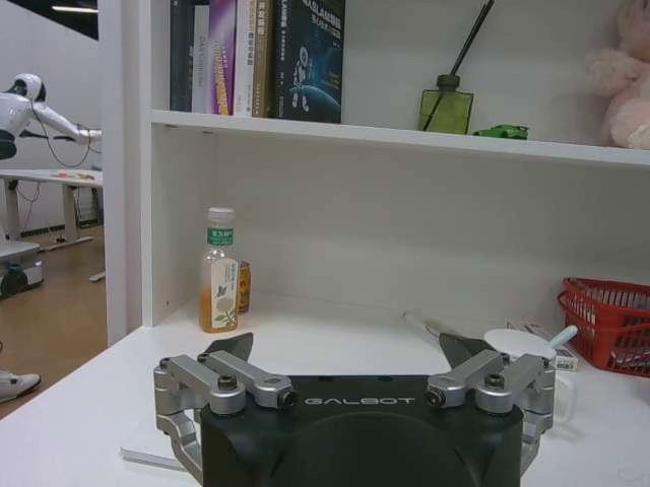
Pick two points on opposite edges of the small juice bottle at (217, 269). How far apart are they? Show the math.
True size ≈ 5.8 cm
Edge pixels: (201, 269), (237, 270)
Apparent size = √((237 - 201)² + (270 - 269)²) = 36 px
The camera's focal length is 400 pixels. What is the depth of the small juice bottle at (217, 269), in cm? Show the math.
Depth = focal length · true size / apparent size = 400 · 5.8 / 36 = 64.4 cm
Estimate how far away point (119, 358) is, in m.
0.556
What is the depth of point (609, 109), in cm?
64.2
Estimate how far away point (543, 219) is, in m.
0.770
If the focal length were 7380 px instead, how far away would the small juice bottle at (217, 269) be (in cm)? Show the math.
Depth = focal length · true size / apparent size = 7380 · 5.8 / 36 = 1189.0 cm
